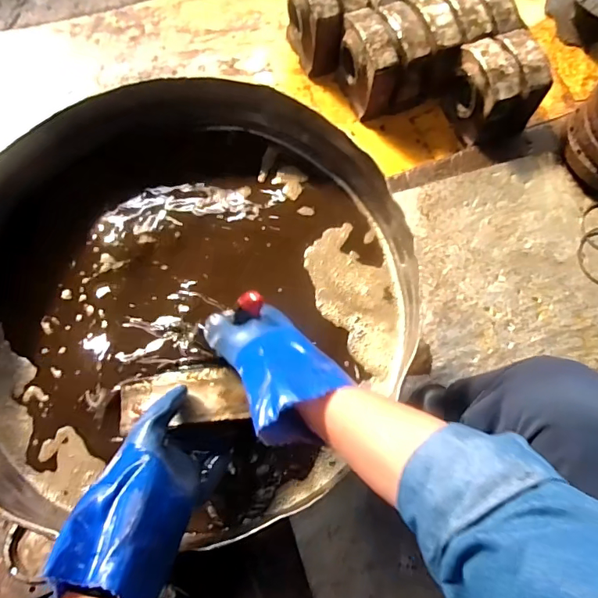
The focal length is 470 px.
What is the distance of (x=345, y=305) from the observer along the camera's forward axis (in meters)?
0.660

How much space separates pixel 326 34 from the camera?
108.9 cm

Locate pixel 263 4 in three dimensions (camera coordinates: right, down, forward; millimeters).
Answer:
(-89, -789, 1289)

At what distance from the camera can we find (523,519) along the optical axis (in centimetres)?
26.3

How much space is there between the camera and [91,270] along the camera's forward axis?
68.4 cm

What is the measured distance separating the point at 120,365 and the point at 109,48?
1.018 metres

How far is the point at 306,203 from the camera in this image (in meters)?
0.711

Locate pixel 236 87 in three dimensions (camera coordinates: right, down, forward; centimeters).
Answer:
(-8.5, -29.3, 66.8)

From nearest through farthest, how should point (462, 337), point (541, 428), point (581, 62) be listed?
point (541, 428) → point (462, 337) → point (581, 62)

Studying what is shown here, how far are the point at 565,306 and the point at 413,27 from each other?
683mm

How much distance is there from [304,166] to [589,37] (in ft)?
3.460

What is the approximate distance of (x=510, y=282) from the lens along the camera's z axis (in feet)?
3.257

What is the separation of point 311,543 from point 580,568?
737 mm

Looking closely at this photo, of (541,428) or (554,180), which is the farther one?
(554,180)

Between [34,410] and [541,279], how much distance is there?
0.970 meters

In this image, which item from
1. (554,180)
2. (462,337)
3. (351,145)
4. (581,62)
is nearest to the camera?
(351,145)

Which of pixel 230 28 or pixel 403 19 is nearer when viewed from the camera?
pixel 403 19

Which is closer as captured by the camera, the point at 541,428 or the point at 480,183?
the point at 541,428

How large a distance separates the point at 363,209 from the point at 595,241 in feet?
2.134

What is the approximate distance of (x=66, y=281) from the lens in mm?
693

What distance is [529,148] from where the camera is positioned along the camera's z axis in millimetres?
1079

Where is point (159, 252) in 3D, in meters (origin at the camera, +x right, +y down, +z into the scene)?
(-0.200, -0.065, 0.690)

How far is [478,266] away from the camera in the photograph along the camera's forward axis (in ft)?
3.284
